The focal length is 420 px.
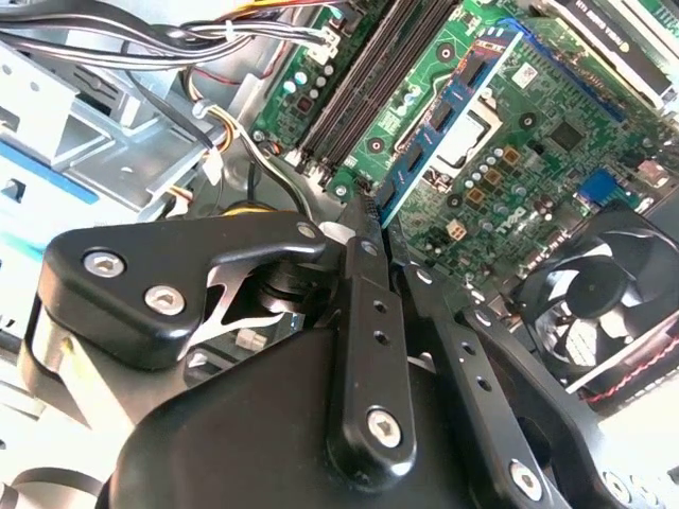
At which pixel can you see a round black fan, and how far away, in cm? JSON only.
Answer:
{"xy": [610, 292], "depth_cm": 23.0}

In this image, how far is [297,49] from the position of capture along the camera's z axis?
0.897 feet

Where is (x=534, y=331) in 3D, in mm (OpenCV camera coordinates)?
(126, 52, 270)

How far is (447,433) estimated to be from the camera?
7.9 centimetres

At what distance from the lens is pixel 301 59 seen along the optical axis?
0.276 metres

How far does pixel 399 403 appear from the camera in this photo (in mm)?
72

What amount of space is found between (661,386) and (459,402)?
0.182 metres

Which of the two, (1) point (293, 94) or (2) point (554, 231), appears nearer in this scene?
(1) point (293, 94)

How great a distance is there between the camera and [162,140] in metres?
0.229

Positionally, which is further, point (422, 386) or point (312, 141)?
point (312, 141)

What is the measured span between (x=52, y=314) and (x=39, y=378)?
21 millimetres

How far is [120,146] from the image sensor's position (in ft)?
0.670

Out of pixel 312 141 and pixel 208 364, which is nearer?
pixel 208 364

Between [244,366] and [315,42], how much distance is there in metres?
0.217

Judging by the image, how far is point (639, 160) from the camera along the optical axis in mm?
287

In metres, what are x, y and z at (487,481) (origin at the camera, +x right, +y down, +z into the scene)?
(0.024, 0.037, 0.066)

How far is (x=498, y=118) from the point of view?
0.285 meters

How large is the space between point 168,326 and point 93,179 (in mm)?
135
